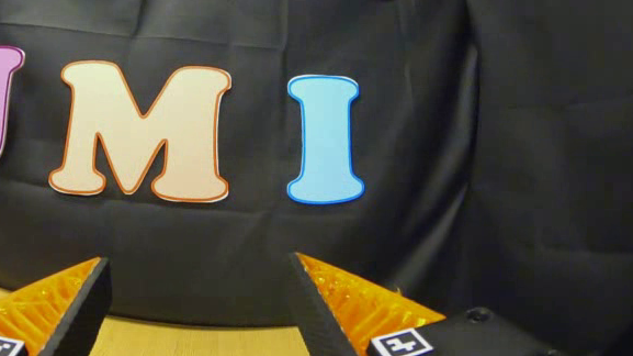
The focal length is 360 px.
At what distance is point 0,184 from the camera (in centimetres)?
50.1

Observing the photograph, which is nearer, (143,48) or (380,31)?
(143,48)

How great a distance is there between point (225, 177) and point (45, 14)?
57.7 cm

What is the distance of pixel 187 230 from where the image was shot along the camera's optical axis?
65.7 cm

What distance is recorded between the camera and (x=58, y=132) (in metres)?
0.55

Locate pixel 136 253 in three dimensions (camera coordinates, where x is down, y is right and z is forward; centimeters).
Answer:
(18.5, -33.7, 62.4)

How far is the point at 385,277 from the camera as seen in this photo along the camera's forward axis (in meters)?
0.89

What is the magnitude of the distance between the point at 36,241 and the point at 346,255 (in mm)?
662

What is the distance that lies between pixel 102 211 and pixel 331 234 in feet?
1.57

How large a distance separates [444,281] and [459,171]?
0.37 m

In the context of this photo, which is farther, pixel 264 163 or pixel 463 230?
pixel 463 230

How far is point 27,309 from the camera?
87 millimetres

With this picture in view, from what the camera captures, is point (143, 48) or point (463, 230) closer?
point (143, 48)

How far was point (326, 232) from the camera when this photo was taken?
76.7 centimetres

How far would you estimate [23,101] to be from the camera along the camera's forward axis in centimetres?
50.9

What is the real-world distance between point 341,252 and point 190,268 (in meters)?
0.33

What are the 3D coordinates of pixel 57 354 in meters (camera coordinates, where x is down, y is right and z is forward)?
(0.068, -0.067, 0.074)

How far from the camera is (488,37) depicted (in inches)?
35.66

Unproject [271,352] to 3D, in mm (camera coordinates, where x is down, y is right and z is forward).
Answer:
(418, -56, 661)

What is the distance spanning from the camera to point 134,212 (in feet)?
2.02

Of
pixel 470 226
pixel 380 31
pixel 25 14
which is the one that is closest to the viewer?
pixel 25 14

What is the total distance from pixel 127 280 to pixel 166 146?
32.8 cm

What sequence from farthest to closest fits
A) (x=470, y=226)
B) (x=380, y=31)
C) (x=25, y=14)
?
(x=470, y=226)
(x=380, y=31)
(x=25, y=14)
